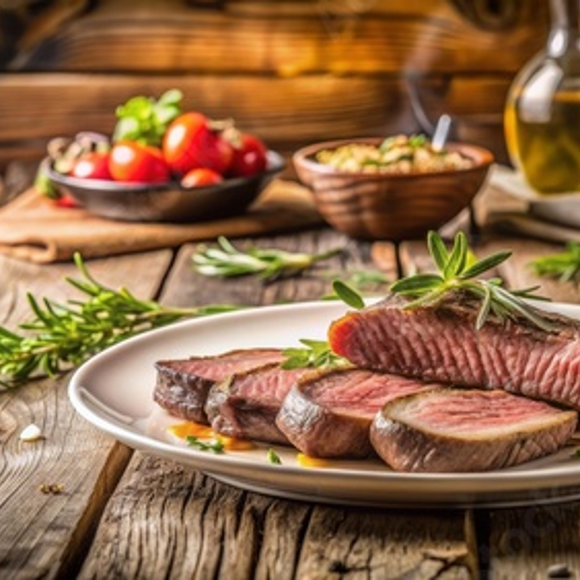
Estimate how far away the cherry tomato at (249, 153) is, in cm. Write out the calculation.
Endpoints: (246, 133), (246, 177)
Real size: about 9.4 cm
Size in pixels = 177 - 133 = 44 px
Focal length: about 1440 px
Distance from the camera = focal length * real size / size in pixels = 1440 * 9.4 / 44 = 307.6 cm
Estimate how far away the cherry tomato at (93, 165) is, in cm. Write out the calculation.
Endpoints: (71, 170), (109, 170)
Real size: about 7.8 cm
Size in pixels = 109 - 71 = 38 px
Distance from the camera = focal length * real size / size in pixels = 1440 * 7.8 / 38 = 295.6 cm
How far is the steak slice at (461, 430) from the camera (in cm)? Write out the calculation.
Endpoints: (370, 429), (576, 429)
Real size: about 20.3 cm
Size in pixels = 576 - 370 = 206 px
Distance from the camera = focal length * real size / size in pixels = 1440 * 20.3 / 206 = 141.9 cm
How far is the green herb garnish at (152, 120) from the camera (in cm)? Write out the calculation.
Endpoints: (114, 111), (181, 111)
Real size: about 14.3 cm
Size in pixels = 181 - 114 = 67 px
Distance from the camera = focal length * real size / size in pixels = 1440 * 14.3 / 67 = 307.3 cm
